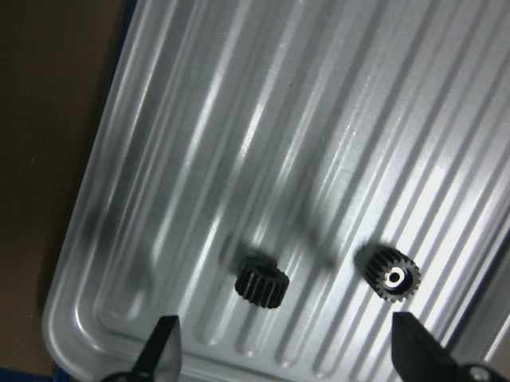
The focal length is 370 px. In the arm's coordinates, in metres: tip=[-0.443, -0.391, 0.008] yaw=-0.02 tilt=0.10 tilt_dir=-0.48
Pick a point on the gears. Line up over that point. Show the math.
Gears: at (263, 286)
Going straight down, the gripper lands at: (279, 311)
Error right in the image ~ -0.009 m
Error up in the image ~ 0.021 m
Image right, in the arm's axes = (cos(yaw), sin(yaw)) = (cos(-0.02), sin(-0.02)) = (1.000, -0.020)
Image up, in the arm's axes = (-sin(yaw), cos(yaw)) = (0.020, 1.000)
Move = error right * image right + error up * image up = -0.009 * (1.000, -0.020) + 0.021 * (0.020, 1.000) = (-0.009, 0.021) m
New position = tip + move = (-0.443, -0.391) + (-0.009, 0.021) = (-0.452, -0.370) m
Distance to move = sqrt((-0.009)**2 + 0.021**2) = 0.023 m
Already lined up (within 0.02 m)? 0.023 >= 0.02, so no
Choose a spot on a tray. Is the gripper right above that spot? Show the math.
Tray: at (239, 120)
Going straight down, the gripper lands at: (279, 311)
Error right in the image ~ -0.017 m
Error up in the image ~ 0.087 m
Image right, in the arm's axes = (cos(yaw), sin(yaw)) = (cos(-0.02), sin(-0.02)) = (1.000, -0.020)
Image up, in the arm's axes = (-sin(yaw), cos(yaw)) = (0.020, 1.000)
Move = error right * image right + error up * image up = -0.017 * (1.000, -0.020) + 0.087 * (0.020, 1.000) = (-0.015, 0.087) m
New position = tip + move = (-0.443, -0.391) + (-0.015, 0.087) = (-0.458, -0.304) m
Distance to move = sqrt((-0.015)**2 + 0.087**2) = 0.088 m
Lined up (within 0.02 m)? 0.088 >= 0.02, so no
